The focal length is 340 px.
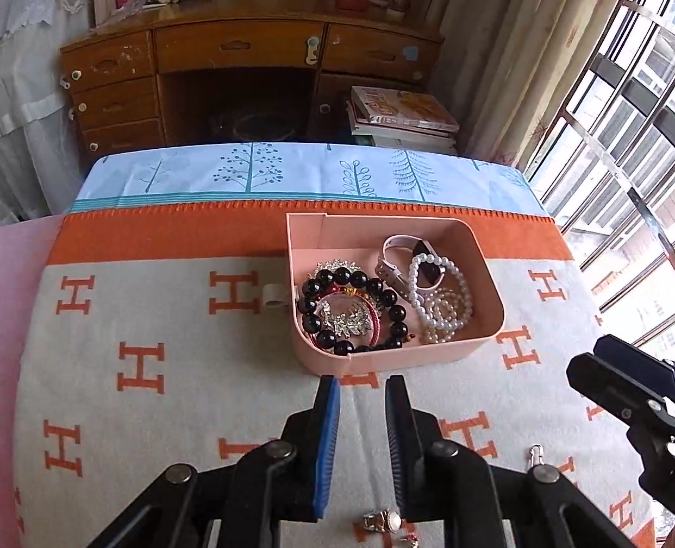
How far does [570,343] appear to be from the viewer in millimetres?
285

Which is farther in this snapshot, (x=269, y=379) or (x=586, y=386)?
(x=269, y=379)

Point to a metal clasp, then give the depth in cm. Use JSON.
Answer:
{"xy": [535, 454], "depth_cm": 21.6}

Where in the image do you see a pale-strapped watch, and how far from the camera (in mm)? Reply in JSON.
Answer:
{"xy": [407, 242], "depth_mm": 306}

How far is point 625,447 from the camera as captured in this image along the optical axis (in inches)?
8.59

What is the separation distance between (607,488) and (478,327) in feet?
0.742

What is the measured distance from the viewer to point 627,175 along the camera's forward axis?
18.64 inches

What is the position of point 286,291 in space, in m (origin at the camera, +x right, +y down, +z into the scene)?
(-0.038, 0.013, 0.246)

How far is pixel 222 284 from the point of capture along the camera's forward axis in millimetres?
273

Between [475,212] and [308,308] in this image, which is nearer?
[308,308]

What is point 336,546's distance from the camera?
0.169 meters

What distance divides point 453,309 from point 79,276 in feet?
1.156

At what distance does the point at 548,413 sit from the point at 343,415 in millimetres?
187

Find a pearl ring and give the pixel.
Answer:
[383, 522]

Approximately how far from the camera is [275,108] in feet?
3.372

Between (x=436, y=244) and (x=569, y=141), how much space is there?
27.21 inches

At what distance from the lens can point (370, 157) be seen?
0.407 m

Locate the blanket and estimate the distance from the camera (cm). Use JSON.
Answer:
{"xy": [182, 343], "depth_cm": 23.8}

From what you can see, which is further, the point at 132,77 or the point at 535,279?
the point at 132,77

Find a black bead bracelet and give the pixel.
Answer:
[318, 324]

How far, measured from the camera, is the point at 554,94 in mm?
446

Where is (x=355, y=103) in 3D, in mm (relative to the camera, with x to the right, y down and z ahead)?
(36, -404, 720)
